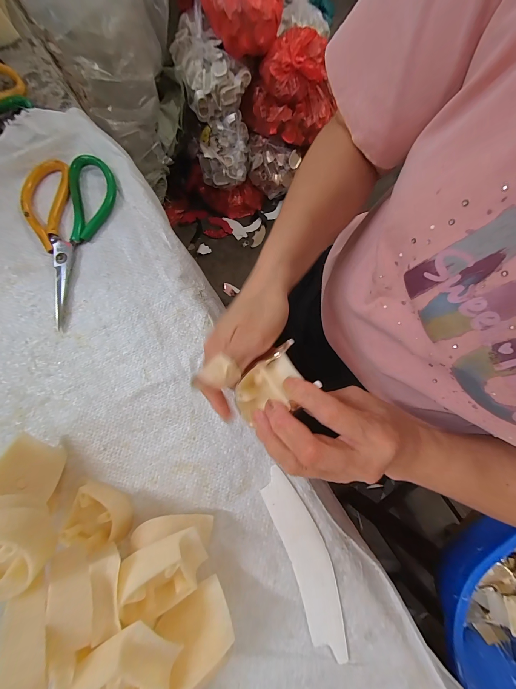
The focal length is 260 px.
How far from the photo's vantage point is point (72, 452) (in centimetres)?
25.4

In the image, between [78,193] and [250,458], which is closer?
[250,458]

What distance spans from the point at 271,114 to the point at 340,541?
42.85 inches

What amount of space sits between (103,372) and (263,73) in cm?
96.5

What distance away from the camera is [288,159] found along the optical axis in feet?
3.046

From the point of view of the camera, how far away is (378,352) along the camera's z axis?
9.84 inches

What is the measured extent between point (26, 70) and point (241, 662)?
682mm

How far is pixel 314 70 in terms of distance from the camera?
2.473 ft

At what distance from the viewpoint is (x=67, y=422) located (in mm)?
257

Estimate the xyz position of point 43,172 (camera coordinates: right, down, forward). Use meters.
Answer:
(-0.242, -0.195, 0.296)

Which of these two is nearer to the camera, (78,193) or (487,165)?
(487,165)

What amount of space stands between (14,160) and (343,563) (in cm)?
53.4

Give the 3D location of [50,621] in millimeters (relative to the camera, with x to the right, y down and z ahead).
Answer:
(-126, 168, 158)

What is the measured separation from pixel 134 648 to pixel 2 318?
31.3cm

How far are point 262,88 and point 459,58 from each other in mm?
913

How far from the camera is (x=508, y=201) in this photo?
0.144 metres

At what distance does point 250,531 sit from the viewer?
9.45 inches

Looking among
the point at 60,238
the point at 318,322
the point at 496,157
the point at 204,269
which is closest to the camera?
the point at 496,157

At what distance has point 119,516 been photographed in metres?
0.229

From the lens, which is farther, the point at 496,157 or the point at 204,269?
the point at 204,269

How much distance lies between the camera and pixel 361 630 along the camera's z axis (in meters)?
0.226

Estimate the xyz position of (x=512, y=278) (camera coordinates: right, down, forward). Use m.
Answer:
(0.153, -0.040, 0.157)

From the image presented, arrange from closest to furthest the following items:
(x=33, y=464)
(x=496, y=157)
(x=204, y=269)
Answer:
(x=496, y=157), (x=33, y=464), (x=204, y=269)
